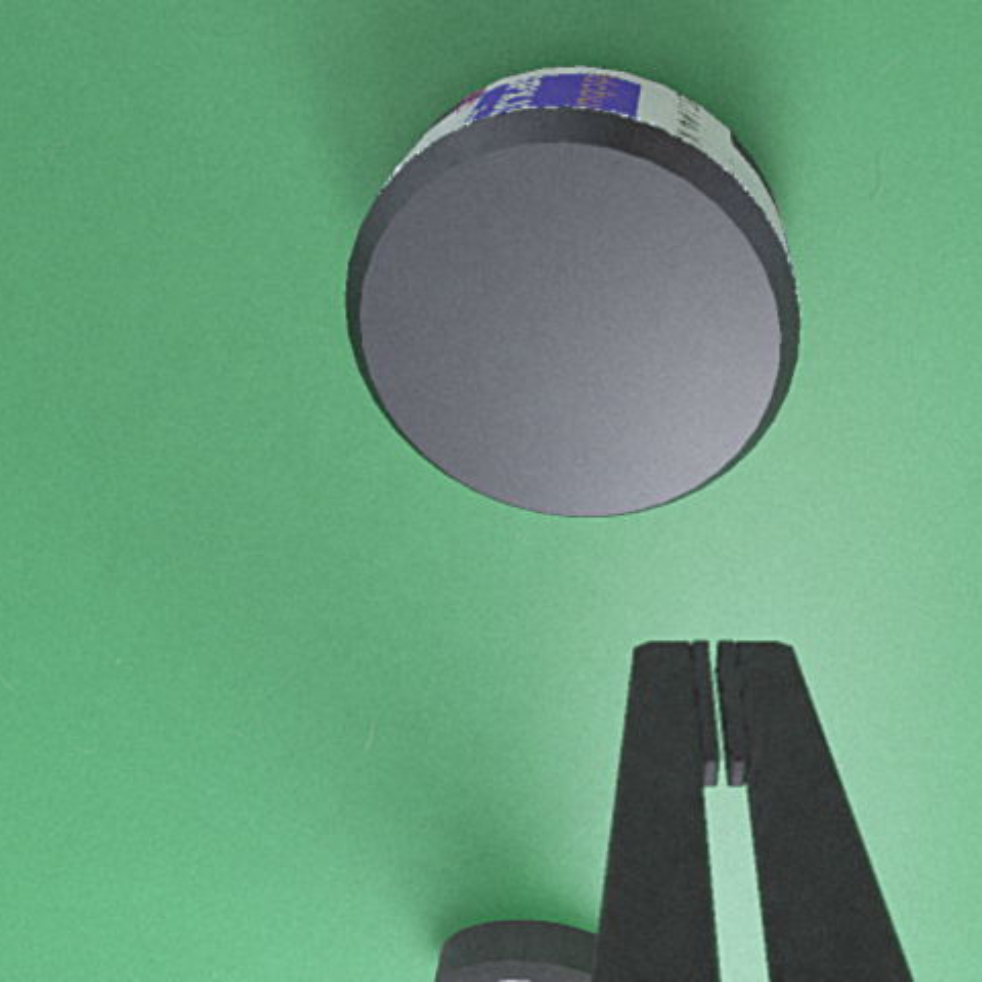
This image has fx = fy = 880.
| the spot at pixel (3,516) lateral displacement from the fingertips | Left by 0.182 m. |
| the can distance from lens | 0.154 m. |
| the spot at pixel (3,516) camera distance | 0.244 m. |
| the spot at pixel (942,80) forward distance from tips along the gripper's pointing direction | 0.106 m. |
